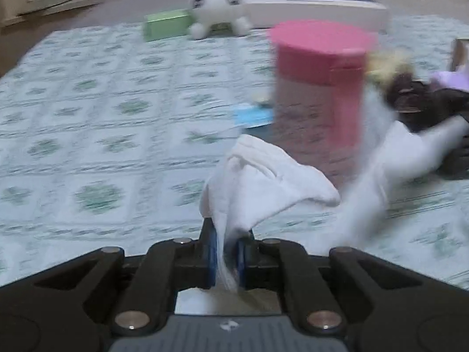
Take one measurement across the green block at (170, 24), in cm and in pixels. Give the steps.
True size ≈ 10.8 cm
Edges: (143, 29), (193, 20)
Apparent size = √((193 − 143)² + (29 − 20)²) = 51 px
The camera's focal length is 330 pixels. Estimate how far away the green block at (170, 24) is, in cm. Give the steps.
Depth = focal length × true size / apparent size = 330 × 10.8 / 51 = 69.9 cm
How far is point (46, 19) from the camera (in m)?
1.37
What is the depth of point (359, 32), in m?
0.26
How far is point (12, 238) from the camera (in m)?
0.25
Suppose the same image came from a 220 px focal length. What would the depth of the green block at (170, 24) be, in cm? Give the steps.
Depth = focal length × true size / apparent size = 220 × 10.8 / 51 = 46.6 cm
